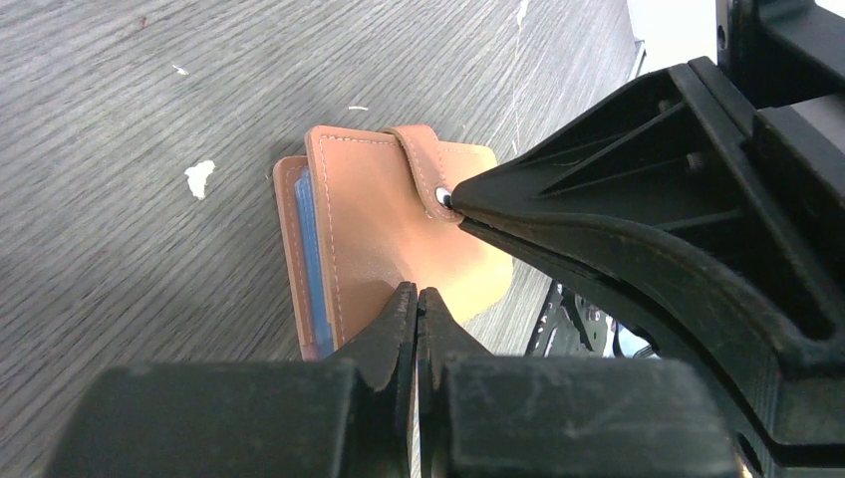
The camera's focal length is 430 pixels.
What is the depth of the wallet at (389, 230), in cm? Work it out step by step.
Real size ≈ 6.3 cm
Opposite edges: (284, 248), (461, 219)
Apparent size = sqrt((461 - 284)^2 + (248 - 219)^2) = 179 px
Distance = focal length * real size / apparent size = 430 * 6.3 / 179 = 15.1 cm
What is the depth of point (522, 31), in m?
0.266
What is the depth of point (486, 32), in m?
0.230
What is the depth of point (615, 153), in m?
0.117
